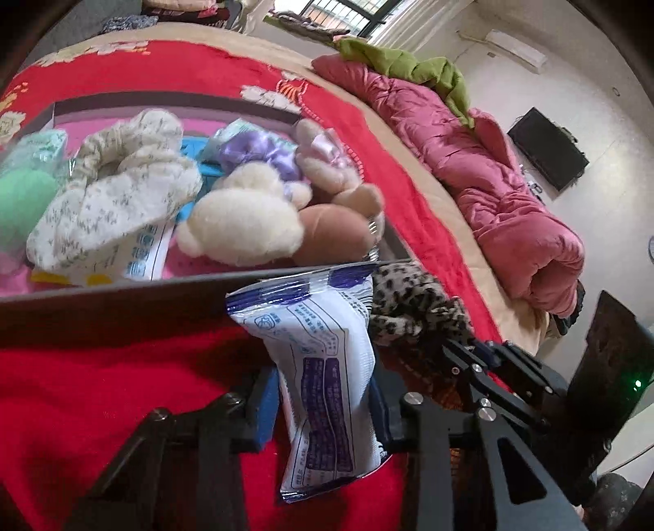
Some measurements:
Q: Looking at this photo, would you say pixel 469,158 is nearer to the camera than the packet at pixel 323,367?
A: no
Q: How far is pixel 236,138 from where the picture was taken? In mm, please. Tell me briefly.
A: Roughly 132 mm.
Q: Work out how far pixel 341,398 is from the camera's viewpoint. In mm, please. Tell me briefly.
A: 91 mm or so.
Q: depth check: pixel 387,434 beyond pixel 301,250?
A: no
